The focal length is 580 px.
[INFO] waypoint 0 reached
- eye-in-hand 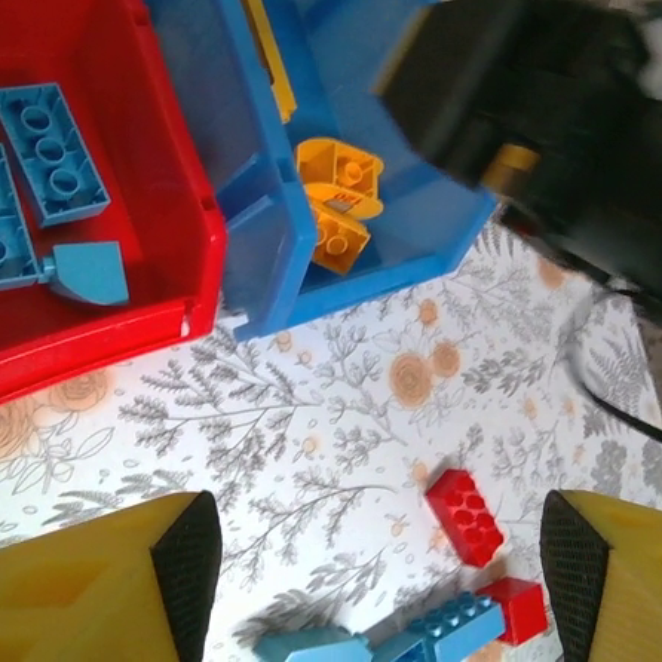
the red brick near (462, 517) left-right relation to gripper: right
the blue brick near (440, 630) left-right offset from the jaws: right: 1.6 inches
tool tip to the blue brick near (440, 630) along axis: 6.5 inches
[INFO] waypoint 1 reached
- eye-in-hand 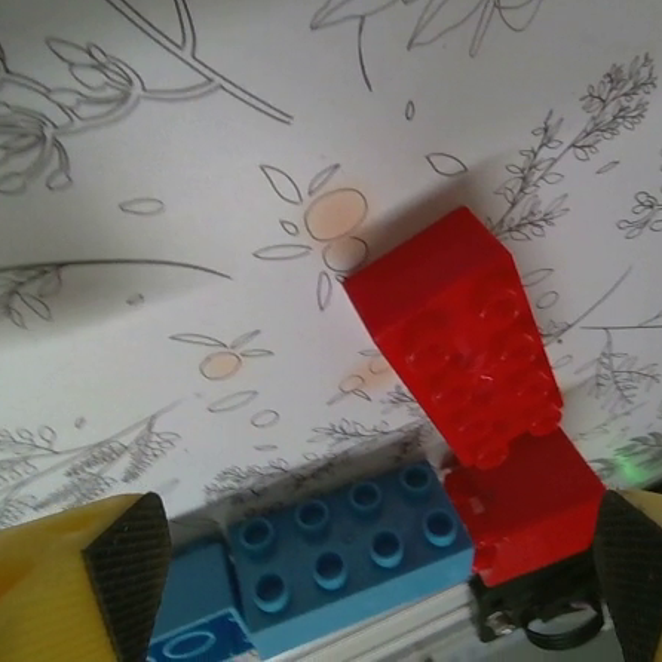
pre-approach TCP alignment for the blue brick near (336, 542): left: 0.4 inches, then down: 2.2 inches
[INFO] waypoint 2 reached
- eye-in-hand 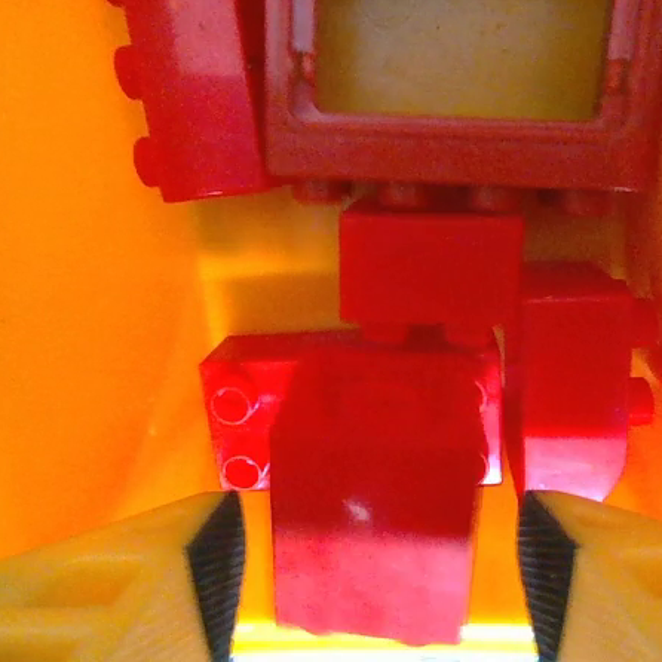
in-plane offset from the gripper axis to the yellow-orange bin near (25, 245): left: 2.0 inches, then up: 1.8 inches
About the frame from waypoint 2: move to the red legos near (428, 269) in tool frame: right: 0.3 inches, then up: 1.3 inches, then forward: 1.0 inches
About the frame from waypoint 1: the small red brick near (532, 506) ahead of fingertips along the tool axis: 2.3 inches
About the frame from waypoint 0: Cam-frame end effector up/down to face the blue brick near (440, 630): down
